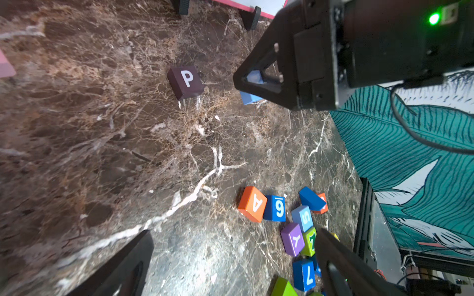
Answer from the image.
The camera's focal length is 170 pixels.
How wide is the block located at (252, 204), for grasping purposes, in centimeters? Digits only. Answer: 3.3
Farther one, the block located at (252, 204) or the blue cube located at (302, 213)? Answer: blue cube
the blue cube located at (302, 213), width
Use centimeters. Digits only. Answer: 3.1
